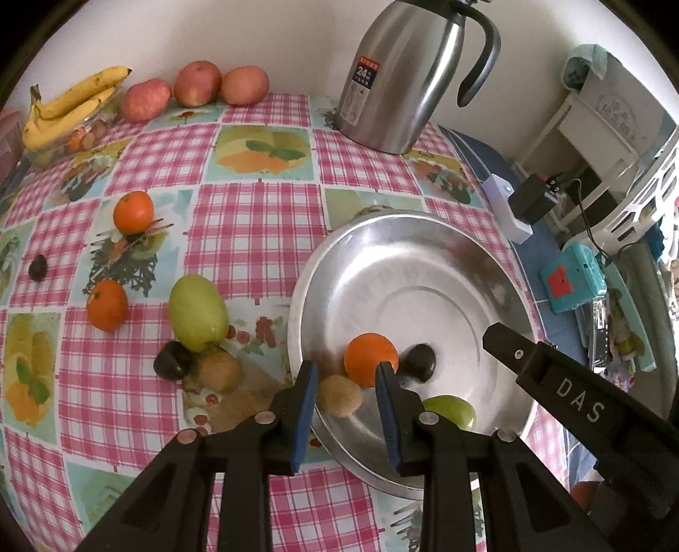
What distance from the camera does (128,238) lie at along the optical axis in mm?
179

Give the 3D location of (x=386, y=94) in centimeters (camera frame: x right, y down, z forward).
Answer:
(5.5, -22.2, 25.8)

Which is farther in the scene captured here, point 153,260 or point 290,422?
point 153,260

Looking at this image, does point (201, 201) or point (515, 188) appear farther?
point (515, 188)

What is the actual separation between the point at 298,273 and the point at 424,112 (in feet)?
0.880

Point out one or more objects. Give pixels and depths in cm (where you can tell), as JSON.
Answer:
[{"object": "kiwi", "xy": [339, 395], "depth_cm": 14.1}, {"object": "green fruit", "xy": [454, 410], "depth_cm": 14.8}, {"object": "steel bowl", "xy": [424, 221], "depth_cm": 23.0}, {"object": "dark fruit", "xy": [419, 362], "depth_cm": 18.2}, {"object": "mandarin", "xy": [371, 360]}]

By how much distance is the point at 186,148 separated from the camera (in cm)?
24.2

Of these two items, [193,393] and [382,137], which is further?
[382,137]

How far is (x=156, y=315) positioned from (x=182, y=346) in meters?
0.043

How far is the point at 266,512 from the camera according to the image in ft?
0.133

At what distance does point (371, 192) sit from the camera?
0.898ft

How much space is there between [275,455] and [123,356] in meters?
0.159

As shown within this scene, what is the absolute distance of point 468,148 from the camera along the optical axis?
16.21 inches

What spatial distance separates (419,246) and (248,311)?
163mm

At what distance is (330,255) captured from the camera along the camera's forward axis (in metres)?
0.186

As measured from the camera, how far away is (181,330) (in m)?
0.134

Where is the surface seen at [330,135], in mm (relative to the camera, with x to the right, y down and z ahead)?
(-13, -191, 320)

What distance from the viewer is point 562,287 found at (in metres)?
0.266
